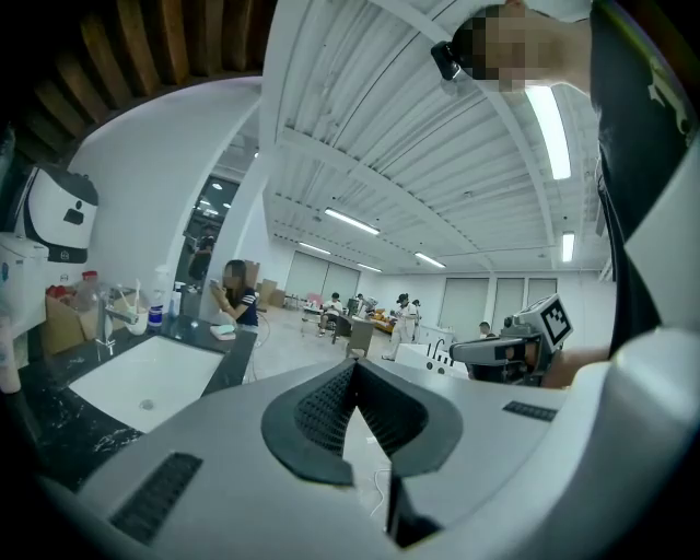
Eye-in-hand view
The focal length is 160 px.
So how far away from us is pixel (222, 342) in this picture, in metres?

0.567m

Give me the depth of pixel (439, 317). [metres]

4.929m

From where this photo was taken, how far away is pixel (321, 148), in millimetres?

1723mm

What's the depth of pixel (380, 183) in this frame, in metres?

2.120m

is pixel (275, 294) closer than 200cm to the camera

No

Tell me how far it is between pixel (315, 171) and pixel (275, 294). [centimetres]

438.3cm

